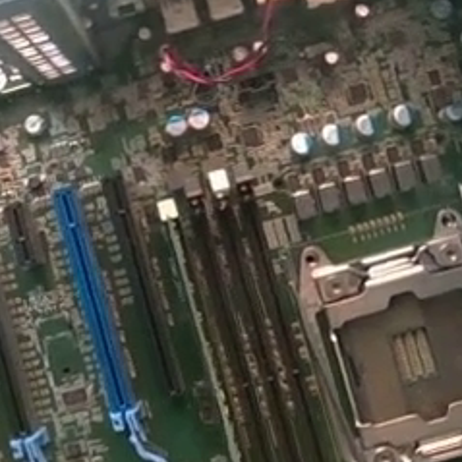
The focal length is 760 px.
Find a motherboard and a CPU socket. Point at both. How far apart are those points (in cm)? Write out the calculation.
Motherboard: at (317, 290), depth ≈ 30.3 cm
CPU socket: at (422, 375), depth ≈ 30.0 cm
Gap in the image plane ≈ 5.3 cm
Depth gap = 30.3 - 30.0 = 0.3 cm
Straight-line distance = √(gap in the image plane² + depth gap²) = √(5.3² + 0.3²) = 5.3 cm
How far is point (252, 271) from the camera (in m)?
0.306
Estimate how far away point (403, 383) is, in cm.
30.0
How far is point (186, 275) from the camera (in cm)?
30.8
